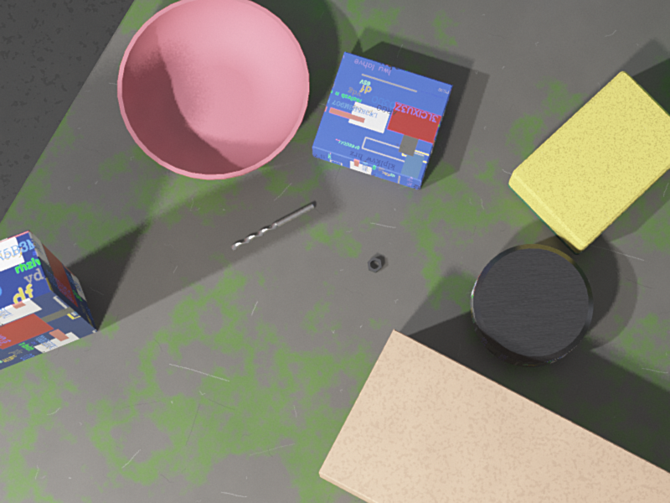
the bowl at (213, 87) depth from viewpoint: 1.137 m
the bowl at (213, 87) ↔ the can at (531, 305) distance: 0.286 m
distance camera to the can at (531, 305): 1.073 m
